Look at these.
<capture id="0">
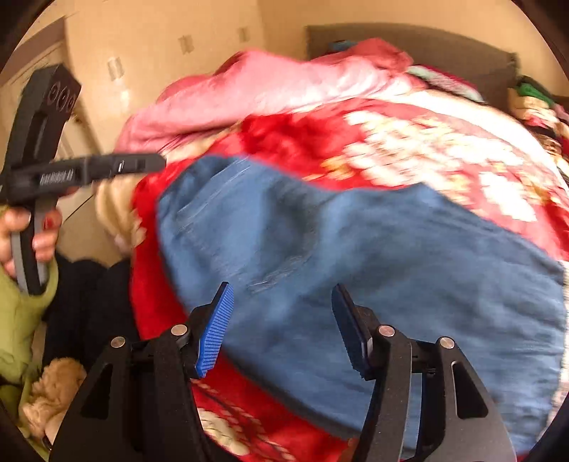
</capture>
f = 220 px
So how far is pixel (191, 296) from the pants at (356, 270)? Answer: 13.2 cm
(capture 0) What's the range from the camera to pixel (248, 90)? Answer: 44.5 cm
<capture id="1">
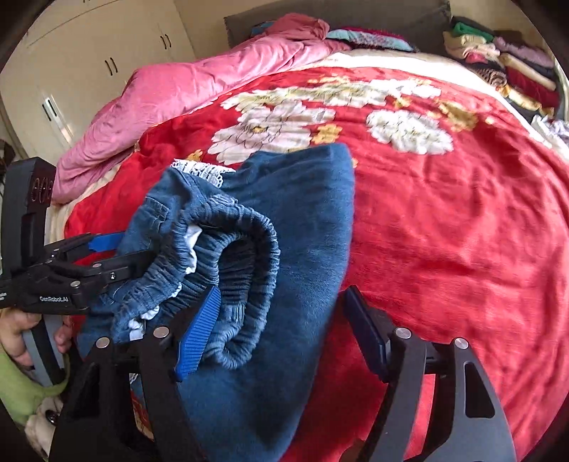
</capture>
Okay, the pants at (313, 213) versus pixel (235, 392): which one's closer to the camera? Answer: Pixel (235, 392)
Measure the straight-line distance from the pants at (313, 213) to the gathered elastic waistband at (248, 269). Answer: 5.1 cm
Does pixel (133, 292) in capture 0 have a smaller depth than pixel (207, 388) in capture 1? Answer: No
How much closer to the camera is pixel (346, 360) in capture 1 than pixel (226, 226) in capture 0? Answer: 10.0 cm
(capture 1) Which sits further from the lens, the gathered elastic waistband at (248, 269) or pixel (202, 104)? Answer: Pixel (202, 104)
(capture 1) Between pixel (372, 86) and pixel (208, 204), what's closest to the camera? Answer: Pixel (208, 204)
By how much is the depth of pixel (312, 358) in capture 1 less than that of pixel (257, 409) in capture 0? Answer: 3.1 cm
